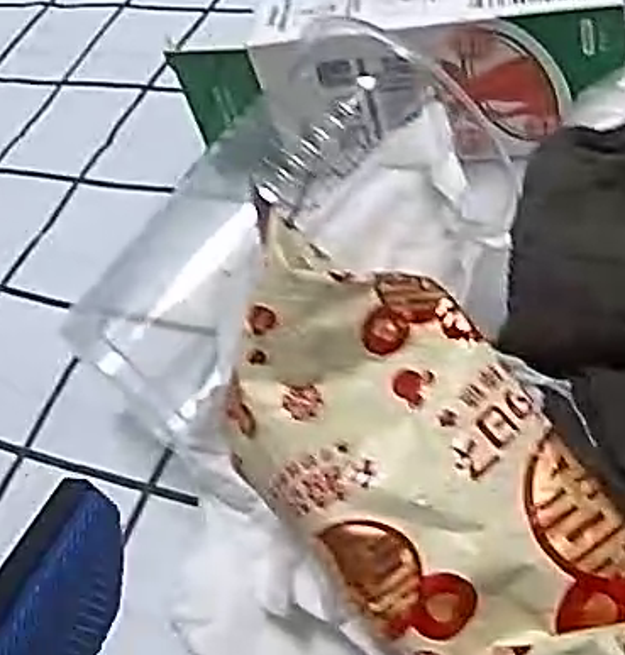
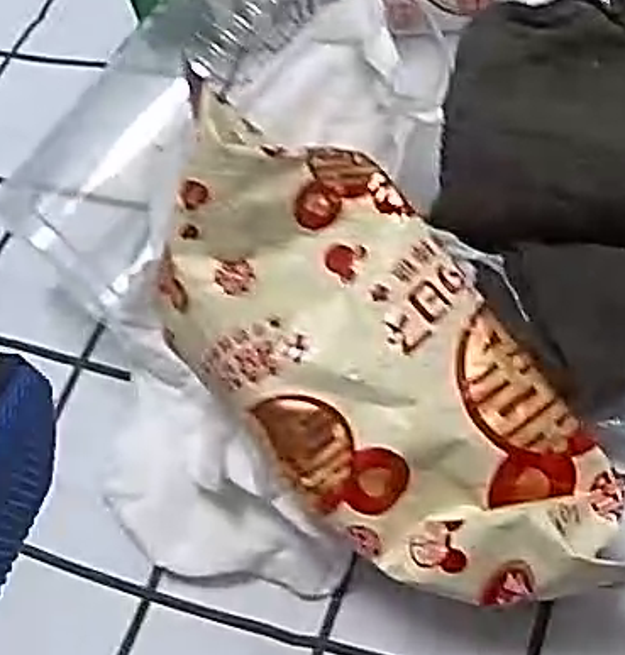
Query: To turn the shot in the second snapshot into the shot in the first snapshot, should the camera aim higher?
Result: yes
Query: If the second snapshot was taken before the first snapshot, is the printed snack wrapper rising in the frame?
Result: no
